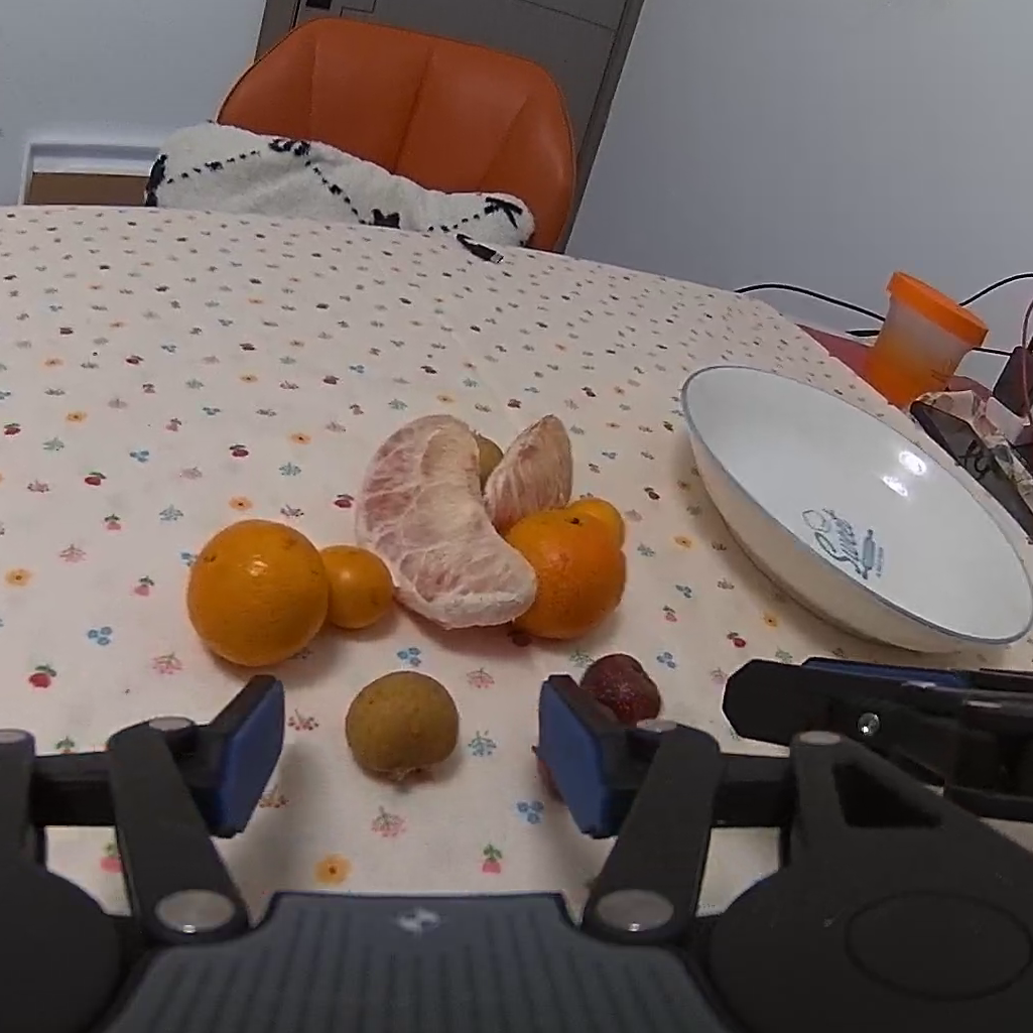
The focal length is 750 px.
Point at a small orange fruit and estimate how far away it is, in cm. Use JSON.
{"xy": [359, 579], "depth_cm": 20.7}
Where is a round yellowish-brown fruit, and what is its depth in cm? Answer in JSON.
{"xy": [403, 716], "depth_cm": 17.0}
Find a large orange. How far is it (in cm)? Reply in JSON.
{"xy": [258, 585], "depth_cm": 17.9}
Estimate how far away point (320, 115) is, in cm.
88.1
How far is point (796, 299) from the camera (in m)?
1.161
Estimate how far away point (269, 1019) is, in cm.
4.6
